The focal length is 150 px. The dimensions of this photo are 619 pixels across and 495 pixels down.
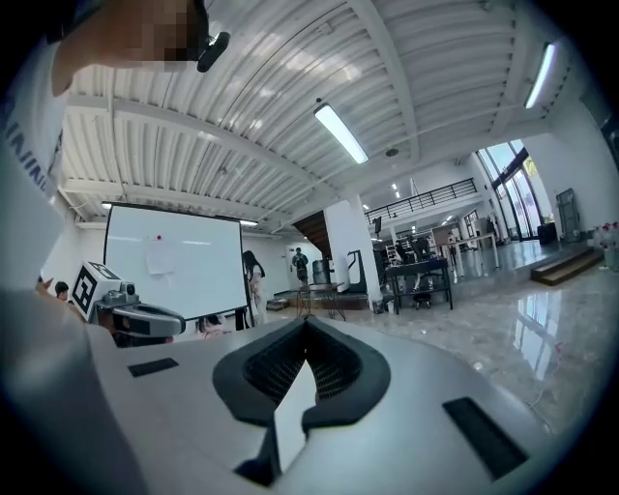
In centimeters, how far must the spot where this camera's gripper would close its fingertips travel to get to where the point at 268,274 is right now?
515.9

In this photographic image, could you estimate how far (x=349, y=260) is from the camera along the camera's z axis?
3.824 m

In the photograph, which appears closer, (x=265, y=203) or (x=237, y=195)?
(x=237, y=195)

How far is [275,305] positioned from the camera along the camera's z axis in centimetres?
438.1

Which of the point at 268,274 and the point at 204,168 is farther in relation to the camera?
the point at 268,274

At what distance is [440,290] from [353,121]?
2.961 meters

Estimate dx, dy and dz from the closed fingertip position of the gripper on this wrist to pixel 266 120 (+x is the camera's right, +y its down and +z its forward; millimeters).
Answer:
(-491, -1586, 1374)

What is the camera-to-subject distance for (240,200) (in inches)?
129.19

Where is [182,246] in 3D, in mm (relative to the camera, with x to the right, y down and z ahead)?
(-1043, 24, 1019)

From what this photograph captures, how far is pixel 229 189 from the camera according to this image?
9.106 ft

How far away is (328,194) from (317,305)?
2.915m

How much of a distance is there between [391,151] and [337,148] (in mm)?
863

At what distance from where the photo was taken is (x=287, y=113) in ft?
4.721

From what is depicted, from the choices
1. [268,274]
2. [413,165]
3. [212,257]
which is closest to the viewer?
[212,257]

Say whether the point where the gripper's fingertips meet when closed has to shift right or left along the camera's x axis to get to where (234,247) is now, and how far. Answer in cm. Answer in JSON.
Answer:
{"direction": "left", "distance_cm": 73.8}

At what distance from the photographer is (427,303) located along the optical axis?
82.13 inches

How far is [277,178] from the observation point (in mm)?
2752

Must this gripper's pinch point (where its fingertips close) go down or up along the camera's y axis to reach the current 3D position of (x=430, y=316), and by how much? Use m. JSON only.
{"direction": "down", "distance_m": 1.121}

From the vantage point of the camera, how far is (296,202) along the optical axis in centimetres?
395.1

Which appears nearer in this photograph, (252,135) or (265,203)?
(252,135)

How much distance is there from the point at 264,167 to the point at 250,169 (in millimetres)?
260

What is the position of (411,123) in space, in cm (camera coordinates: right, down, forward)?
(146.8, -167.9, 143.9)

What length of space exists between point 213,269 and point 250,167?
74.77 inches

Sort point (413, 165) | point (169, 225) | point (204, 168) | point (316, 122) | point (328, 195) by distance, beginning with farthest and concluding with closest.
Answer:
1. point (328, 195)
2. point (413, 165)
3. point (204, 168)
4. point (316, 122)
5. point (169, 225)

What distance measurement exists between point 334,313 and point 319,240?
276.3 centimetres

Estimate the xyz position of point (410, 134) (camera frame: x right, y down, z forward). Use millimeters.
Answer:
(1656, -1726, 1724)

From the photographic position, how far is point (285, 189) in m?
3.196
